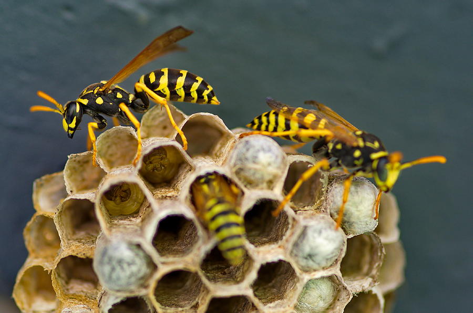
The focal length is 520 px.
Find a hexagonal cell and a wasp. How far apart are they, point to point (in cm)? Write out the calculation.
Hexagonal cell: pixel (122, 265), depth ~ 4.4 cm
Wasp: pixel (335, 148), depth ~ 5.2 cm
Gap in the image plane ~ 2.2 cm
Depth gap = 5.2 - 4.4 = 0.8 cm
Straight-line distance = sqrt(gap in the image plane**2 + depth gap**2) = sqrt(2.2**2 + 0.8**2) = 2.3 cm
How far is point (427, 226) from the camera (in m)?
0.07
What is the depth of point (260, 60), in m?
0.06
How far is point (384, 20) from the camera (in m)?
0.06
